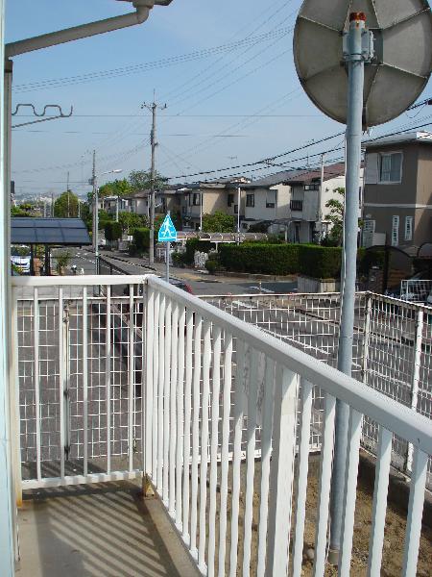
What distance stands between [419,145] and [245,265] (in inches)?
434

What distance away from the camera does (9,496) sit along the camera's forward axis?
1.31 meters

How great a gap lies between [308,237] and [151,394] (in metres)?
35.9

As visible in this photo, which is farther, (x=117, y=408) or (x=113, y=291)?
(x=117, y=408)

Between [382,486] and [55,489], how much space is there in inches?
90.7

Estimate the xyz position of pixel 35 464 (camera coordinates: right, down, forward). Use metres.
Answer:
(-0.95, 0.92, 3.12)

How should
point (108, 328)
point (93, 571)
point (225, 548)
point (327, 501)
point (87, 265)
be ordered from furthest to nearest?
point (87, 265) > point (108, 328) > point (93, 571) > point (225, 548) > point (327, 501)

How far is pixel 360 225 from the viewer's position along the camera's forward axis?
24.3 metres

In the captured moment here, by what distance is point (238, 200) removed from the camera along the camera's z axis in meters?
47.6

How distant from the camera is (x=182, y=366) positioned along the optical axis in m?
2.21

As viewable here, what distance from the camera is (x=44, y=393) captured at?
5.77 metres

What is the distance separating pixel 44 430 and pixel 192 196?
161 ft

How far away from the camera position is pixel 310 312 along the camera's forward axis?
4027 millimetres

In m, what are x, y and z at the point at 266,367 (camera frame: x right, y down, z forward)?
(0.13, 0.20, 1.50)

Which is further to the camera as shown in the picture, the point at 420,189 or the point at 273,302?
the point at 420,189

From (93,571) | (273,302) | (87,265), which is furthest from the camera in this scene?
(87,265)

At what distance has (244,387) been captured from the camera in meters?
1.72

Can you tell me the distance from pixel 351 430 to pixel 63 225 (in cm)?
1417

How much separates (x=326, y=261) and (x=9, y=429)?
21.7 meters

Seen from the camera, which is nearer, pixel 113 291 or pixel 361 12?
pixel 361 12

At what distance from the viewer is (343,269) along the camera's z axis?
270 centimetres

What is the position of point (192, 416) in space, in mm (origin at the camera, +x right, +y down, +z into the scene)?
(-84, 459, 2131)

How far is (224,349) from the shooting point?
182 centimetres
